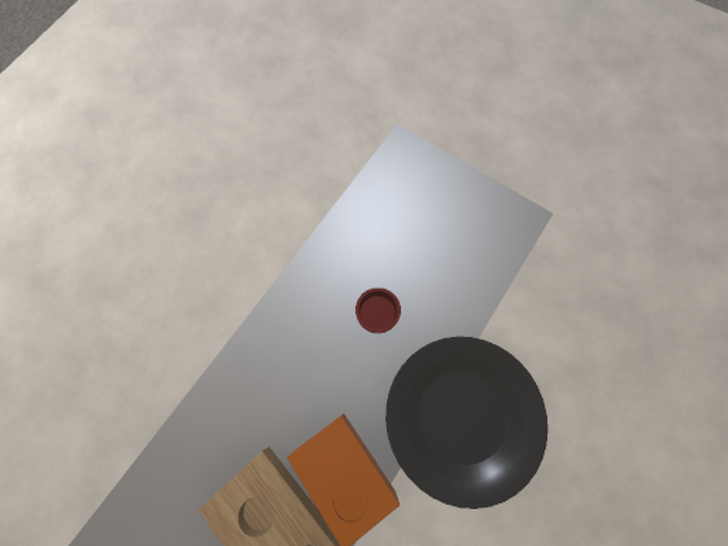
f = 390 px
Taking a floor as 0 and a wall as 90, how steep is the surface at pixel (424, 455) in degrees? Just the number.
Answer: 25
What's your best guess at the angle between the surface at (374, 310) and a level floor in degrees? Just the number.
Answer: 0
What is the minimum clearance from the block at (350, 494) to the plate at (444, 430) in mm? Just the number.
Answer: 17
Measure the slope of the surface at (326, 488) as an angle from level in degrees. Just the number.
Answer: 1
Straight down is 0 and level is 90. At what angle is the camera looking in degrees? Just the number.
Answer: 17
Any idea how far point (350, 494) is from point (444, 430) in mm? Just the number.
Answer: 108
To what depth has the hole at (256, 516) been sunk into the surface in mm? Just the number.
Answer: 17
